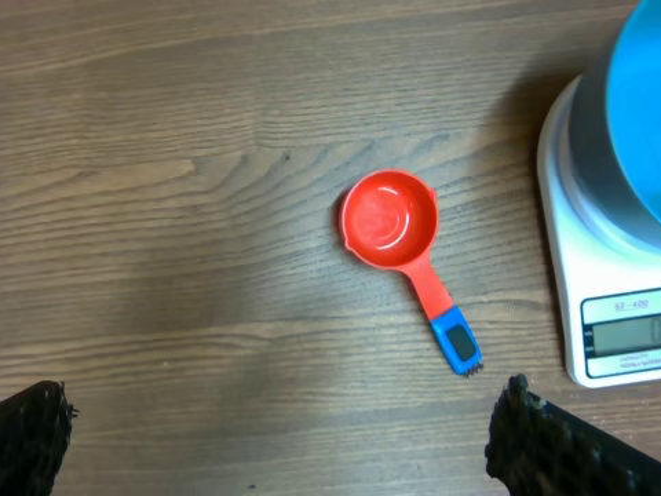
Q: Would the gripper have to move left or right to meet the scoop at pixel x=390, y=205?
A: right
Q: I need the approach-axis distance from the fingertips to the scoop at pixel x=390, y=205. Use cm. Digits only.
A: 22.4
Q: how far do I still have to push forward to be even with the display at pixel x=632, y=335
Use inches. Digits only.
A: 6.7
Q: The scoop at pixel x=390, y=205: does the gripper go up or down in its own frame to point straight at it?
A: down
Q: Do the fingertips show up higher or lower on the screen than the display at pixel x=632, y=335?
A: lower
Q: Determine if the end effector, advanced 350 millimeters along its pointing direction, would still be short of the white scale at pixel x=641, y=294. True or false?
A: false
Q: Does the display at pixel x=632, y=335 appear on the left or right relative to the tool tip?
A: right
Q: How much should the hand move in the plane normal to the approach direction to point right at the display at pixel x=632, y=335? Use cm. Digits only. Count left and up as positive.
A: -23.2, -11.0
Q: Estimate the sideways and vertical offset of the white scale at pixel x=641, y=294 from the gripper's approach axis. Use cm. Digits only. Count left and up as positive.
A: -23.5, -8.4
